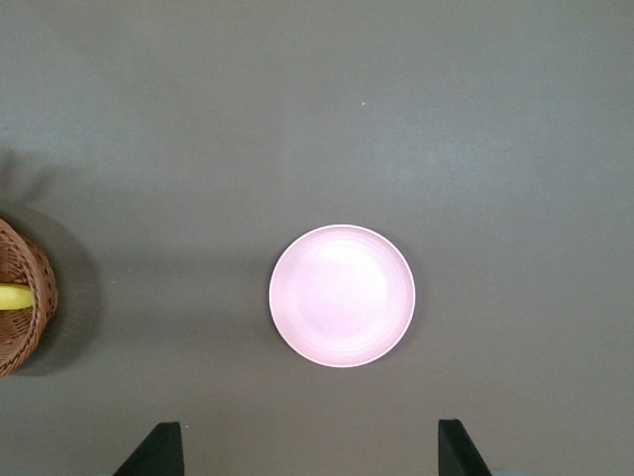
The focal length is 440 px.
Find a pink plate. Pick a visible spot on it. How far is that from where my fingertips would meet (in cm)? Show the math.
Where the fingertips would meet: pixel (310, 429), depth ≈ 16.4 cm
Pink plate: pixel (342, 296), depth ≈ 59.9 cm
Ahead = object depth - fingertip depth = 59.9 - 16.4 = 43.5 cm
Right of the fingertips ≈ 1.5 cm
Down from the fingertips ≈ -2.4 cm
Distance = √(ahead² + right² + down²) = √(43.5² + 1.5² + (-2.4)²) = 43.6 cm
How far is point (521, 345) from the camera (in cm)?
61.3
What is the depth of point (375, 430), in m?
0.64
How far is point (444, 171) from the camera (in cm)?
57.7
